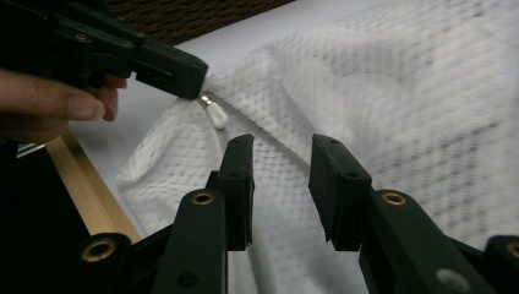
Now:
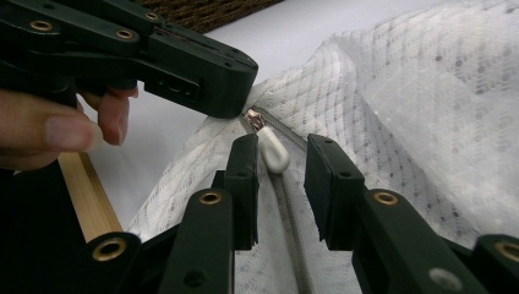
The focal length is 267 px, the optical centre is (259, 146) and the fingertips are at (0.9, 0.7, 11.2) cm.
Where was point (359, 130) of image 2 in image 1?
[280, 108]
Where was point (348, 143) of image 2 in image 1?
[272, 115]
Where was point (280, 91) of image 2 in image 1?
[222, 81]
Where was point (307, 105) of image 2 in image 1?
[241, 90]
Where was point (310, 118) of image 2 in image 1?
[243, 98]
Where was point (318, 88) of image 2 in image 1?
[249, 79]
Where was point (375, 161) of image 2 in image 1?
[291, 128]
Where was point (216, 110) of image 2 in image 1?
[182, 93]
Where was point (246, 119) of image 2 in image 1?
[202, 99]
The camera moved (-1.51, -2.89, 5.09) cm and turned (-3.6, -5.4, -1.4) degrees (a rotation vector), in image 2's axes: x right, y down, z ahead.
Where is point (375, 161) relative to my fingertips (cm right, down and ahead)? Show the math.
In image 1: (291, 128)
Lens distortion: small
With the camera's turn undone = (291, 128) rotated by (3.6, 5.4, 1.4) degrees = (318, 112)
Parallax in x = 318 - 375 = -57 px
Pixels from centre = 318 - 259 = 59 px
Depth = (focal length × move right - pixels from centre × move ahead) / parallax = (267 × (-1.51) - 59 × 5.09) / (-57) = (-403.17 - 300.31) / (-57) = -703.48 / (-57) = 12.3 cm
Right of the camera = (x - centre x) × depth / focal length = (375 - 259) × 12.3 / 267 = 5.3 cm
Down from the camera = (y - centre y) × depth / focal length = (161 - 146) × 12.3 / 267 = 0.7 cm
From the fingertips = (right, down, depth) - fingertips = (5.3, 0.7, 12.3) - (0.9, 0.7, 11.2) = (4.4, 0.0, 1.1) cm
Between the fingers? maybe
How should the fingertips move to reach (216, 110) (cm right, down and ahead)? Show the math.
In image 1: (182, 93)
Lens distortion: small
With the camera's turn undone = (182, 93) rotated by (3.6, 5.4, 1.4) degrees = (209, 75)
Parallax in y = 75 - 110 = -35 px
Pixels from centre = 75 - 146 = -71 px
Depth = (focal length × move down - pixels from centre × move ahead) / parallax = (267 × (-2.89) - (-71) × 5.09) / (-35) = (-771.63 - (-361.39)) / (-35) = -410.24 / (-35) = 11.7 cm
Right of the camera = (x - centre x) × depth / focal length = (216 - 259) × 11.7 / 267 = -1.9 cm
Down from the camera = (y - centre y) × depth / focal length = (110 - 146) × 11.7 / 267 = -1.6 cm
From the fingertips = (right, down, depth) - fingertips = (-1.9, -1.6, 11.7) - (0.9, 0.7, 11.2) = (-2.8, -2.3, 0.5) cm
Between the fingers? no
